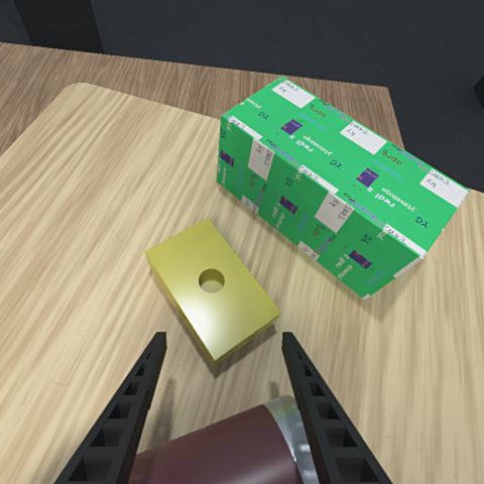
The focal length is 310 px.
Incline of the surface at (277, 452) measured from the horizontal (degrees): 23
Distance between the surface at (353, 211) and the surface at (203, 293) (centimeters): 11
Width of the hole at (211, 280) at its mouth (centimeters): 2
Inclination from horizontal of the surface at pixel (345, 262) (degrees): 90
